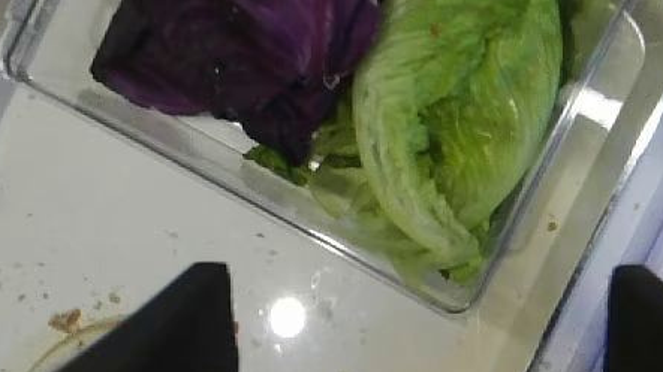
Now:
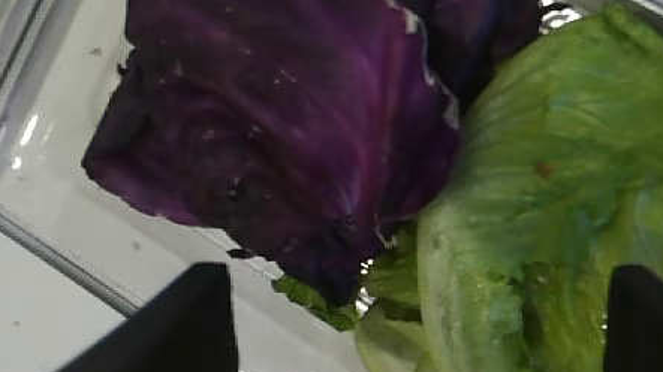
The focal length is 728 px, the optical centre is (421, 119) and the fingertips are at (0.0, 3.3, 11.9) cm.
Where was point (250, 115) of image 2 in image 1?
[231, 0]
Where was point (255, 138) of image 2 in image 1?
[234, 19]
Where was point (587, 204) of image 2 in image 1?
[466, 50]
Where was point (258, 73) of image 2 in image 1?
out of view
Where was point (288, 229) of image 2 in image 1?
[258, 91]
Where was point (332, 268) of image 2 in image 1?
[291, 134]
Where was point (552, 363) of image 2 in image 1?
[451, 174]
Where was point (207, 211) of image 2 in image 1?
[197, 85]
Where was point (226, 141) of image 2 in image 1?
[210, 29]
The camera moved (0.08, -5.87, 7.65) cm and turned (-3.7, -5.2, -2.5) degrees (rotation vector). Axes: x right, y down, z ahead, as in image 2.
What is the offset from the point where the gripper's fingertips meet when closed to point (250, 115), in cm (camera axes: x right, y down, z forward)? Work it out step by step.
Match in image 1: (231, 0)
Lens distortion: small
Corrected for the turn = (231, 0) rotated by (3.7, 5.2, 2.5) degrees = (304, -53)
Parallax in y = -53 - 115 = -168 px
Pixels from centre = -53 - 119 = -172 px
Depth = (focal length · move down - pixels from centre · move ahead) / parallax = (728 · (-5.87) - (-172) · 7.65) / (-168) = (-4273.36 - (-1315.8)) / (-168) = -2957.56 / (-168) = 17.6 cm
Right of the camera = (x - centre x) · depth / focal length = (250 - 421) · 17.6 / 728 = -4.1 cm
Down from the camera = (y - centre y) · depth / focal length = (115 - 119) · 17.6 / 728 = -0.1 cm
From the fingertips = (right, down, depth) - fingertips = (-4.1, -0.1, 17.6) - (0.0, 3.3, 11.9) = (-4.1, -3.4, 5.7) cm
Would closing now pinch that exact spot? no
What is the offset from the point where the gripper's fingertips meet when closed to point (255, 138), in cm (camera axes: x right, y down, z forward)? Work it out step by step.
Match in image 1: (234, 19)
Lens distortion: small
Corrected for the turn = (234, 19) rotated by (3.7, 5.2, 2.5) degrees = (307, -34)
Parallax in y = -34 - 138 = -172 px
Pixels from centre = -34 - 119 = -153 px
Depth = (focal length · move down - pixels from centre · move ahead) / parallax = (728 · (-5.87) - (-153) · 7.65) / (-172) = (-4273.36 - (-1170.45)) / (-172) = -3102.91 / (-172) = 18.0 cm
Right of the camera = (x - centre x) · depth / focal length = (255 - 421) · 18.0 / 728 = -4.1 cm
Down from the camera = (y - centre y) · depth / focal length = (138 - 119) · 18.0 / 728 = 0.5 cm
From the fingertips = (right, down, depth) - fingertips = (-4.1, 0.5, 18.0) - (0.0, 3.3, 11.9) = (-4.1, -2.8, 6.1) cm
Would closing now pinch that exact spot? no
